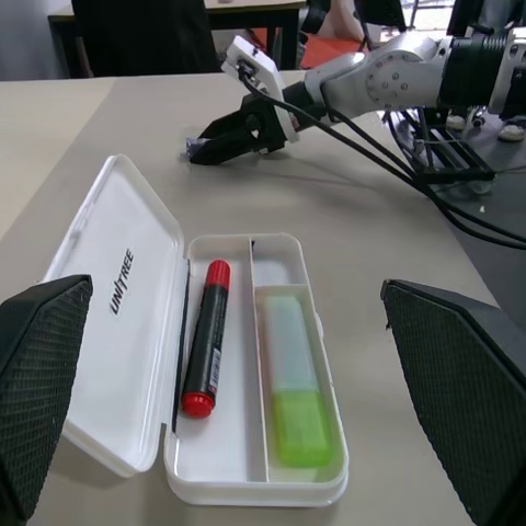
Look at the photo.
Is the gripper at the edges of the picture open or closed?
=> The gripper is open, with a wide gap between its two dark fingers.
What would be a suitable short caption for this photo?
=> Robot gripper above an open pencil case
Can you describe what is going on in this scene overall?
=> An open white case sits on a light-coloured table between two dark gripper fingers, holding a marker with red ends and a green item with a translucent top. Another robot arm with black cables reaches over the table from the upper right. Dark furniture and equipment can be seen in the background.
What's the minimum gripper opening that fits around the red marker near x=207, y=335 in centimetres?
=> 1.6 cm
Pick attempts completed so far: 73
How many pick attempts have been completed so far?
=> 73 pick attempts
